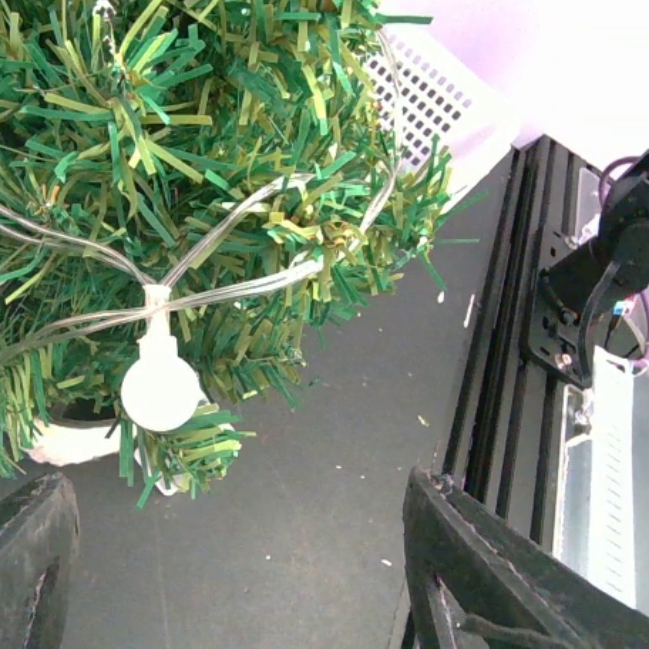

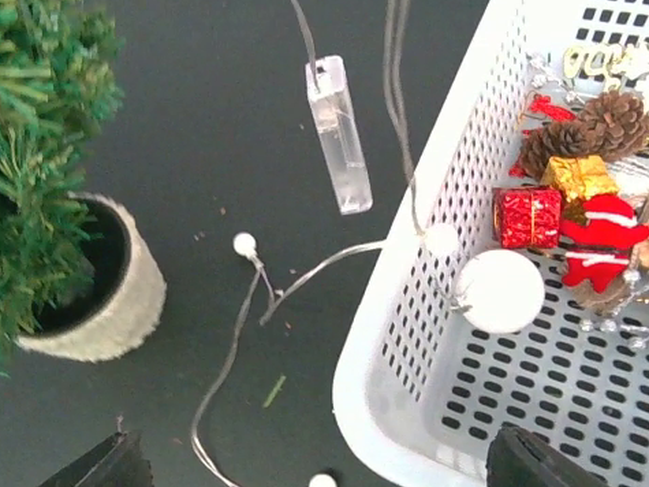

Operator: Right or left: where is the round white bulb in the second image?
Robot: right
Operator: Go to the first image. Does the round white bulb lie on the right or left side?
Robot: left
